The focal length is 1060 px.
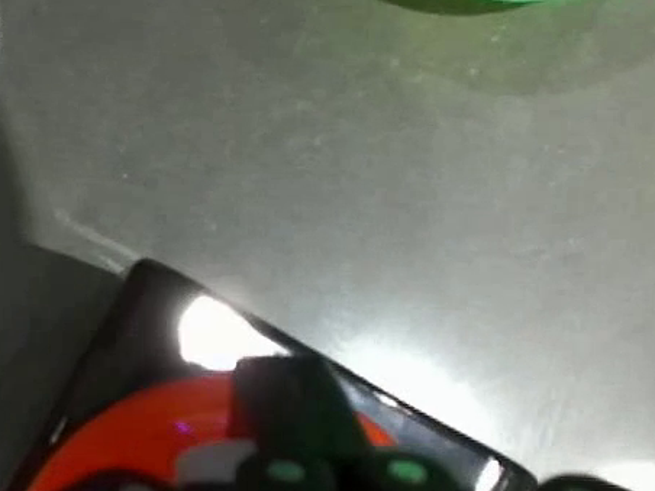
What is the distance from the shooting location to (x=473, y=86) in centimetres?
31.2

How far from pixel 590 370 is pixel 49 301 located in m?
0.150

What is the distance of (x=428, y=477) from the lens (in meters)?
0.131

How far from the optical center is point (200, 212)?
29.0cm

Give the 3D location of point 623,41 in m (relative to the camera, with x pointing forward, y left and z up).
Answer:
(0.324, -0.079, 0.056)

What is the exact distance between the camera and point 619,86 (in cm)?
32.3

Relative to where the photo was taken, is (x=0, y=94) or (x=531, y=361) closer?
(x=0, y=94)

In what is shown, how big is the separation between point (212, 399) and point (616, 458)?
16.0cm

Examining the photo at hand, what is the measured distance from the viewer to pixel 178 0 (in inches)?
11.57

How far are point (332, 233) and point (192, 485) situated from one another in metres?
0.171

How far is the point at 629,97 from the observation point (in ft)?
1.061

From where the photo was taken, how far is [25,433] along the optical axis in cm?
27.3

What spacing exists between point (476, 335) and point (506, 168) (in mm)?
47

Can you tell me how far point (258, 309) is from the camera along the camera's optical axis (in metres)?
0.292

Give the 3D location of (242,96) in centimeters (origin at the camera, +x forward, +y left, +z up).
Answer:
(29.6, 2.4, 4.1)

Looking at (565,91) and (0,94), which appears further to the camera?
(565,91)

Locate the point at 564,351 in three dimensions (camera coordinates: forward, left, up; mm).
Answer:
(312, -63, -30)

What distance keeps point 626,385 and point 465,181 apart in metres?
0.072

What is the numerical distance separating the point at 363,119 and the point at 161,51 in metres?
0.058

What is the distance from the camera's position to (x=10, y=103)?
28.0cm
